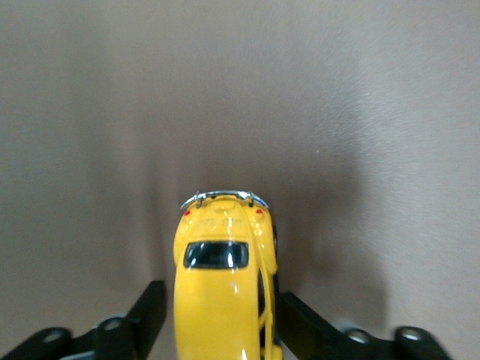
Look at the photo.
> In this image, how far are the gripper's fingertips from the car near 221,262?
6 centimetres
